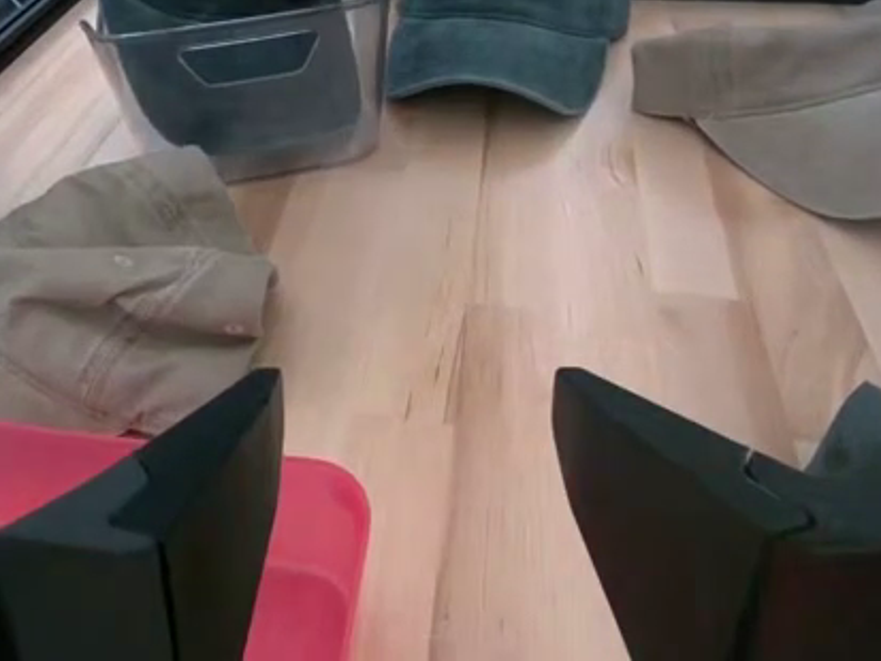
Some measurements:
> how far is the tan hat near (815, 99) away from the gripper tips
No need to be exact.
About 40 cm straight-line.
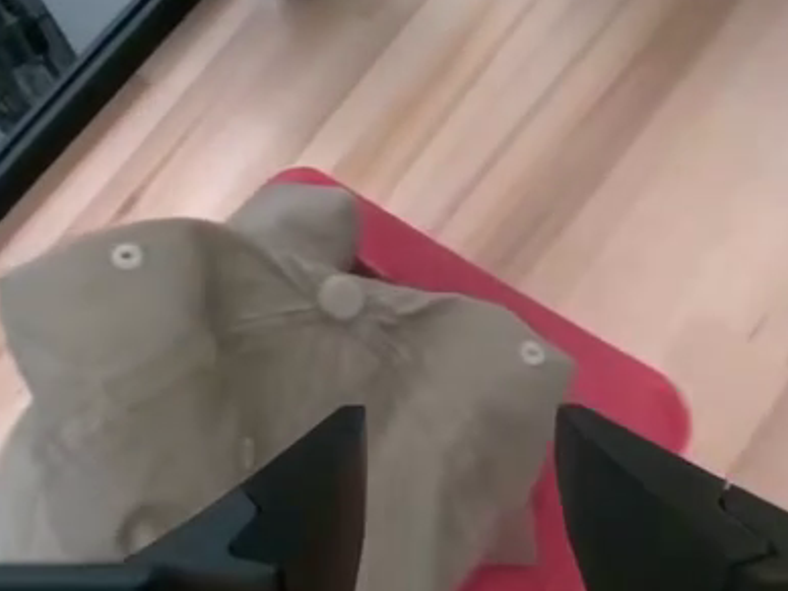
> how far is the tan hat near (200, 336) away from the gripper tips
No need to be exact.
About 11 cm straight-line.
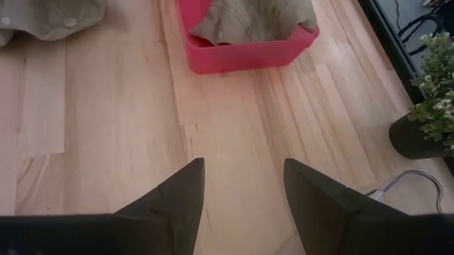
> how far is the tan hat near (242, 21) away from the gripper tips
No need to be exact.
About 23 cm straight-line.
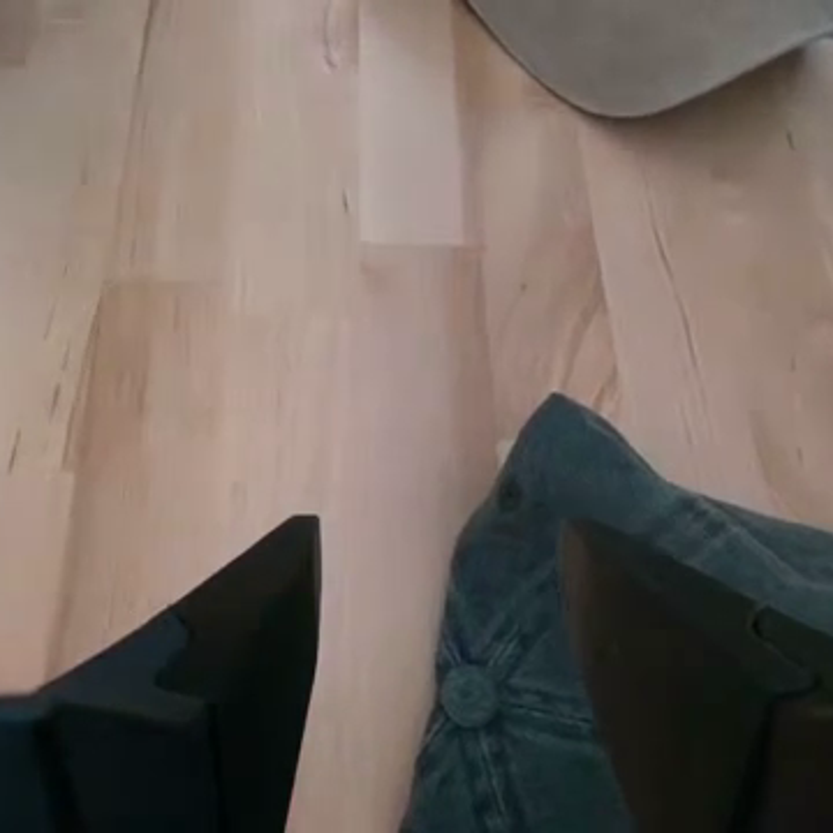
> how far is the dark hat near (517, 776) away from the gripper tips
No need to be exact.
About 13 cm straight-line.
